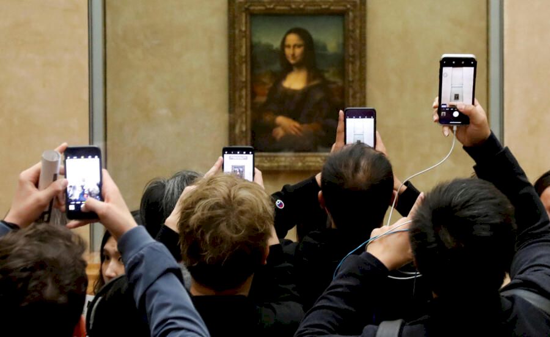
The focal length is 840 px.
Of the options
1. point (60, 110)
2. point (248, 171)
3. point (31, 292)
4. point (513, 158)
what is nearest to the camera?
point (31, 292)

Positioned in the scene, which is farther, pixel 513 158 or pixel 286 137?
pixel 286 137

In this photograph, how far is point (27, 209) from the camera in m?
2.32

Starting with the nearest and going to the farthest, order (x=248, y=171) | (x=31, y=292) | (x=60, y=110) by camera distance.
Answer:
(x=31, y=292) < (x=248, y=171) < (x=60, y=110)

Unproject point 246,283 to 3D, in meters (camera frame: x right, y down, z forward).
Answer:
(-0.08, 0.32, 2.32)

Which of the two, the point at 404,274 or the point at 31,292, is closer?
the point at 31,292

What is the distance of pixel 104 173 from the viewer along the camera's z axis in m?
2.53

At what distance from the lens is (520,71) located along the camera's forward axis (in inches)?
347

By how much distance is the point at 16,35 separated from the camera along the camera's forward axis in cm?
868

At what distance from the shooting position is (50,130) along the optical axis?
875 cm

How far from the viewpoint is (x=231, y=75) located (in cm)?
891

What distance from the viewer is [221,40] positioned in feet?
29.5

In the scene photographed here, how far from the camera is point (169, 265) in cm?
203

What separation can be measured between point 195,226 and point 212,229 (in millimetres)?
49

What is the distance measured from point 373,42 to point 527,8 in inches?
64.7

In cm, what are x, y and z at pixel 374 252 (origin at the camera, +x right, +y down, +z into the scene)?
(26, 22, 216)

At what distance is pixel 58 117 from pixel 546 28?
519cm

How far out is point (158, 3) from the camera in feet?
29.5

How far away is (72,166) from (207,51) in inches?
252

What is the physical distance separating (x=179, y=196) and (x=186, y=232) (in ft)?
2.74

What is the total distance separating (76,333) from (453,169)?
7531 mm

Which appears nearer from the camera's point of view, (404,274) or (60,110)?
(404,274)

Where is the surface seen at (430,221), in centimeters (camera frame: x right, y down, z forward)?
(37, 13, 200)
